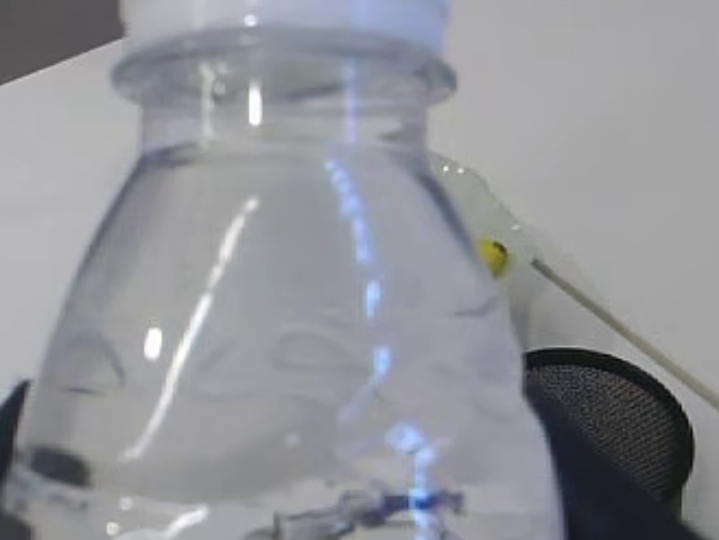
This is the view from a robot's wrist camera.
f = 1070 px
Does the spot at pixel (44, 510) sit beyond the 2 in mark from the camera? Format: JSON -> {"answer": true}
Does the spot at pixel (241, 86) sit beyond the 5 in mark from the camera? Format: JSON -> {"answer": false}
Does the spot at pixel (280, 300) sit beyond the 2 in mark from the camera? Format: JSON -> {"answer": true}
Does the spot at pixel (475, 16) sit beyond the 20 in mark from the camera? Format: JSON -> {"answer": true}
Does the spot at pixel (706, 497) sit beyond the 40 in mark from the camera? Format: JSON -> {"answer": false}
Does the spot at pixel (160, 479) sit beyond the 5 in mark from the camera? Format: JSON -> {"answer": false}
